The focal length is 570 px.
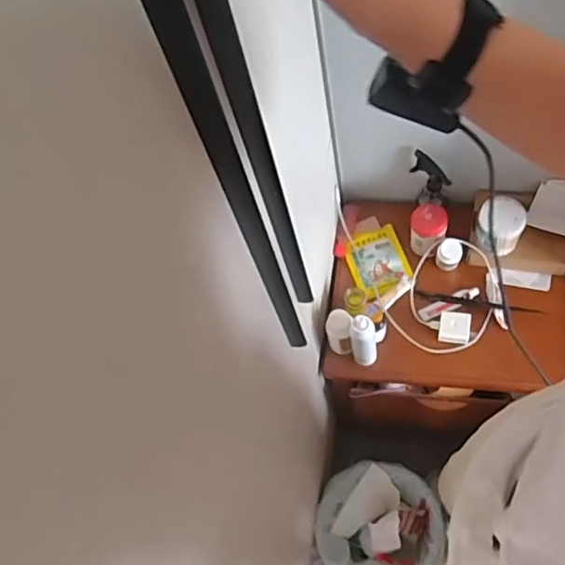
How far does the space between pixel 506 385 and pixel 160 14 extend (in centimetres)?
84.6

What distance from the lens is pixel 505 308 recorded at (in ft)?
3.35

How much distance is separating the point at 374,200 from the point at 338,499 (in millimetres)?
632

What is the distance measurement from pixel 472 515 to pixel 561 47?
34.8 cm

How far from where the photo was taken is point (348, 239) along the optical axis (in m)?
1.16

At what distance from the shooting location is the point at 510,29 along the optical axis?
0.35 m

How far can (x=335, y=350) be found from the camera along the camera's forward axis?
3.406ft

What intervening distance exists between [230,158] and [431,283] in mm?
710

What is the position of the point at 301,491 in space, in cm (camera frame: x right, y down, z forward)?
(3.6, 36.9, 97.5)

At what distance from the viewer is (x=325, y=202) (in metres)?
1.15

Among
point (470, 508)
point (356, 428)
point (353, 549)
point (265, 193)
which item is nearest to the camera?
point (470, 508)

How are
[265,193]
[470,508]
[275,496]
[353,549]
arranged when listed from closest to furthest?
[470,508] < [265,193] < [275,496] < [353,549]

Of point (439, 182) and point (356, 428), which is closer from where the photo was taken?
point (439, 182)

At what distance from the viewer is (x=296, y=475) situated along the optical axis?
959mm

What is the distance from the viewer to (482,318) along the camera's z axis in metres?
1.01

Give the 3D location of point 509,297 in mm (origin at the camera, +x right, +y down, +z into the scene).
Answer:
(440, 29, 1044)

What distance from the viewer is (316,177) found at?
3.671ft

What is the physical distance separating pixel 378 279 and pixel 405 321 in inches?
4.65

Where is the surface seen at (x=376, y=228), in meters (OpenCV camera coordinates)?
(0.199, -0.110, 1.165)

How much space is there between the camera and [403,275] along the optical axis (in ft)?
3.59

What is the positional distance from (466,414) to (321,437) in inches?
14.80

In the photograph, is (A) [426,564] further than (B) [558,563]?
Yes

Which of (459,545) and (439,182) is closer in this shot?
(459,545)
